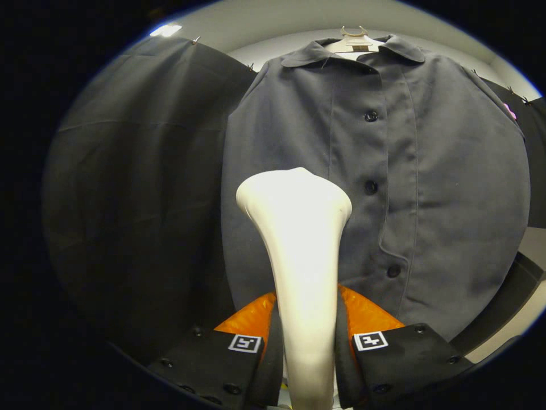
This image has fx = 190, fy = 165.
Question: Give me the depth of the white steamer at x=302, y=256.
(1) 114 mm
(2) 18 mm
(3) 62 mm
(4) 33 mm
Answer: (1)

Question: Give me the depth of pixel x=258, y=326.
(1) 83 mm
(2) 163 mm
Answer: (1)

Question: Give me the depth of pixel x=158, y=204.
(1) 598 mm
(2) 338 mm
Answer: (1)

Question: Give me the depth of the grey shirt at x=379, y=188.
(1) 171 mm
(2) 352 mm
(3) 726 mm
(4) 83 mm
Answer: (1)

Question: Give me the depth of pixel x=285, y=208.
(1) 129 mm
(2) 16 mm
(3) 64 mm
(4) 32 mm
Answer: (1)

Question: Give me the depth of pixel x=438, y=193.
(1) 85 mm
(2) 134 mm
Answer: (2)

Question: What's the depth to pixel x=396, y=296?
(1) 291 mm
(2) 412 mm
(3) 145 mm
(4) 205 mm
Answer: (3)

